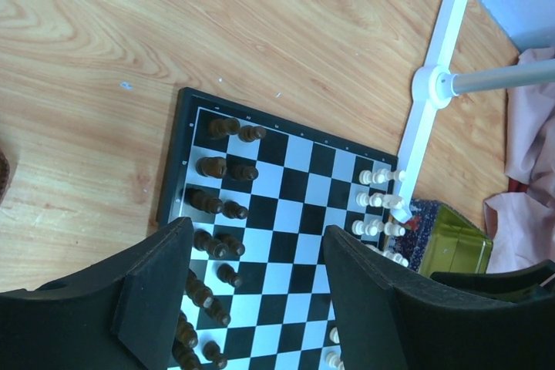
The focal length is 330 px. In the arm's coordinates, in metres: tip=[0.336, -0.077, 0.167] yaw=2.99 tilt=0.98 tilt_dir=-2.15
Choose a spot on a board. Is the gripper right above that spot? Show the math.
Board: at (311, 163)
Where the gripper would land: (168, 206)
Gap right in the picture ≈ 0.148 m
Gap up in the picture ≈ 0.041 m
Picture right, in the arm's axes = (cos(yaw), sin(yaw)) = (cos(2.99), sin(2.99)) = (-0.989, 0.151)
Picture up, in the arm's axes = (-sin(yaw), cos(yaw)) = (-0.151, -0.989)
Move = gap right × picture right + gap up × picture up = 0.148 × (-0.989, 0.151) + 0.041 × (-0.151, -0.989) = (-0.153, -0.018) m
Target = tip + move = (0.336, -0.077) + (-0.153, -0.018) = (0.183, -0.095) m
Length of the move = √((-0.153)² + (-0.018)²) = 0.154 m
Lined up (within 0.02 m)? 0.154 ≥ 0.02, so no
